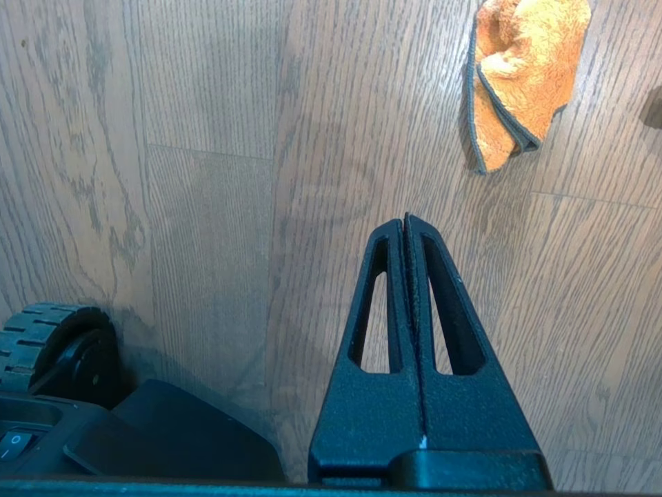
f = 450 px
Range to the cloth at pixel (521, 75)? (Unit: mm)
approx. 326 mm

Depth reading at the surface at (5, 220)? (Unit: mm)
approx. 496 mm

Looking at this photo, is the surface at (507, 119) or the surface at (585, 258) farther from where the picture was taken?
the surface at (585, 258)

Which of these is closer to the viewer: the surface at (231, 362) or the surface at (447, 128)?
the surface at (447, 128)

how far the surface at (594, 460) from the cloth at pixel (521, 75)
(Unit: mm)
approx. 478 mm

